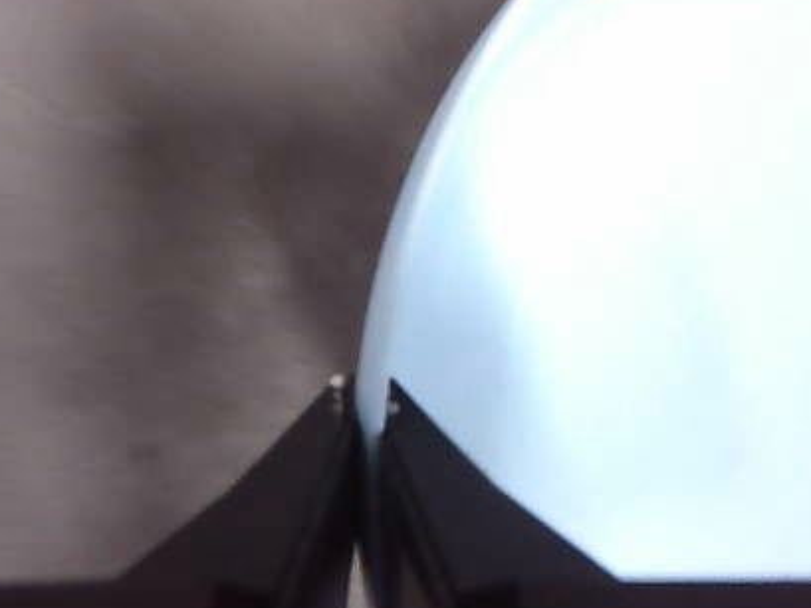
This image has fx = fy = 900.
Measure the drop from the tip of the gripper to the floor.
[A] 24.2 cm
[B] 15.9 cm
[B]
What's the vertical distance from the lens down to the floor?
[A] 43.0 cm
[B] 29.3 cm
[B]
